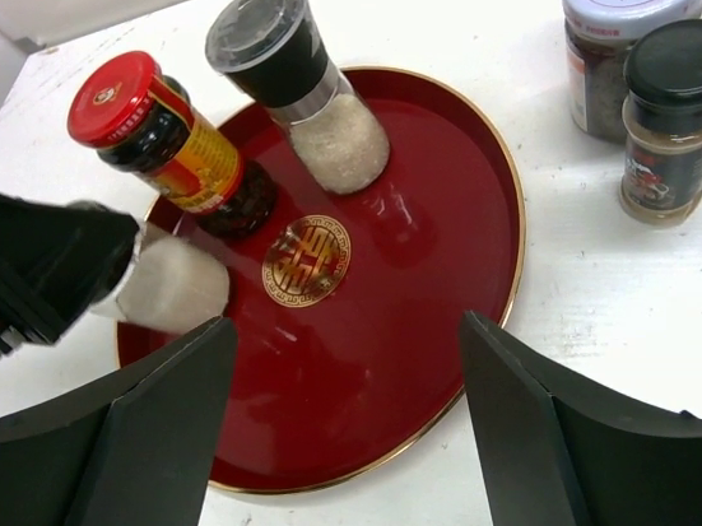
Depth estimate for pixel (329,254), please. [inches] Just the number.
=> 13.6
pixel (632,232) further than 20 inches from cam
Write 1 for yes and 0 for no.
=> 0
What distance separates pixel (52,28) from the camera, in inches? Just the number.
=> 28.4
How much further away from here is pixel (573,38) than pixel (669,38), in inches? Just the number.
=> 2.1
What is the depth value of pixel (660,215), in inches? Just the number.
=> 10.1
